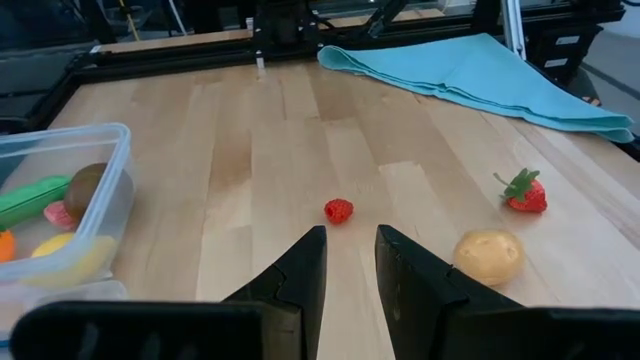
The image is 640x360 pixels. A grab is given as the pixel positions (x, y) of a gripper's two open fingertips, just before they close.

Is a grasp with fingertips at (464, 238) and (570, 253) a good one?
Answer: No

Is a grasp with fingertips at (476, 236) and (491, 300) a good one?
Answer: Yes

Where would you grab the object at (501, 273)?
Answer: [[470, 227], [500, 312]]

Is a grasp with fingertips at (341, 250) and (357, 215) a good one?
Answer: No

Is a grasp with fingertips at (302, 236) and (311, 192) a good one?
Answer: No

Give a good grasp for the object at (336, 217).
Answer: [[316, 199], [363, 229]]

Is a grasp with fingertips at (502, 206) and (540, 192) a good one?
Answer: Yes

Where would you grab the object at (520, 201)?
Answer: [[496, 171], [555, 231]]

